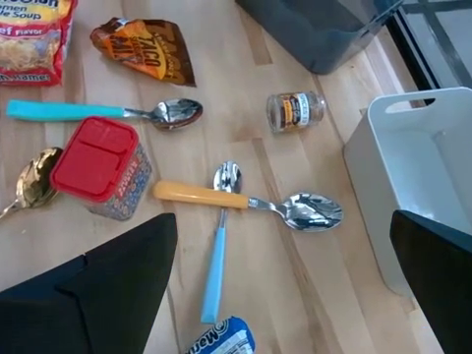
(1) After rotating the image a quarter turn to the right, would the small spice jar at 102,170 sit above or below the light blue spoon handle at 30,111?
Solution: below
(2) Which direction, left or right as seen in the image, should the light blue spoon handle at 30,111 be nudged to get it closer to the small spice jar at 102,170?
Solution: right
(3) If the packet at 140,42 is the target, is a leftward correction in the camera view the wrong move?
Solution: no
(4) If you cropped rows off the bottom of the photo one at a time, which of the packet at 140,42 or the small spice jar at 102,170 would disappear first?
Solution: the small spice jar
